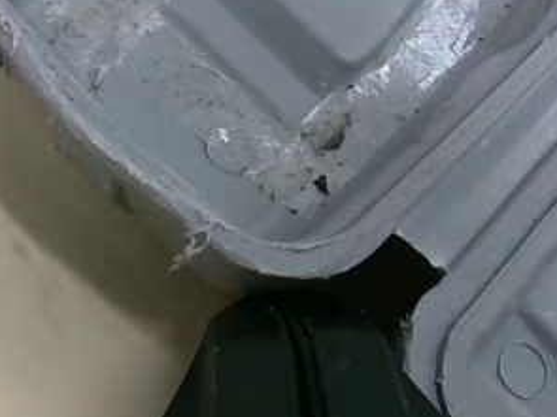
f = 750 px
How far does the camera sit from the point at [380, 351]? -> 0.072 m.
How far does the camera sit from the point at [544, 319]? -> 0.098 m.
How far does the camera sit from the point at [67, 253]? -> 0.102 m.
